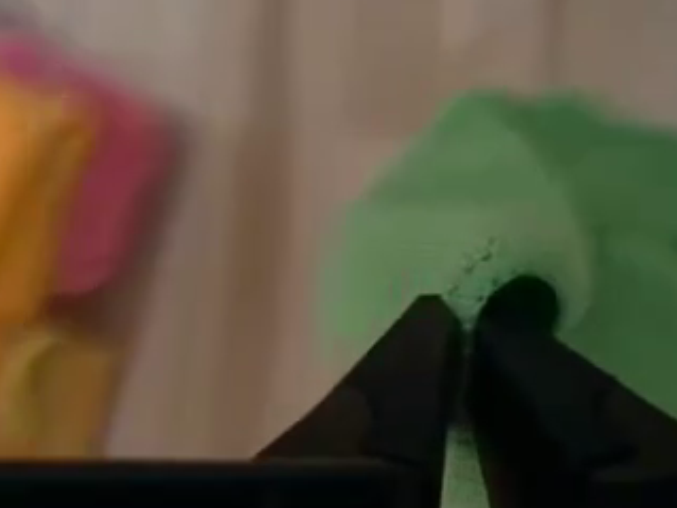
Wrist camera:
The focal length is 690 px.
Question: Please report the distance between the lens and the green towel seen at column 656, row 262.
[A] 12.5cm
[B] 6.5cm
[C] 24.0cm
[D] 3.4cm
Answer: C

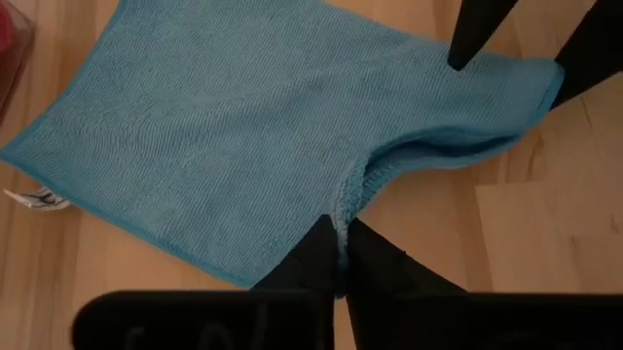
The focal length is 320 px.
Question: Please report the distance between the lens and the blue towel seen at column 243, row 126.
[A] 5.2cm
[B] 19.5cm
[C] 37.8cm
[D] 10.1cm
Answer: B

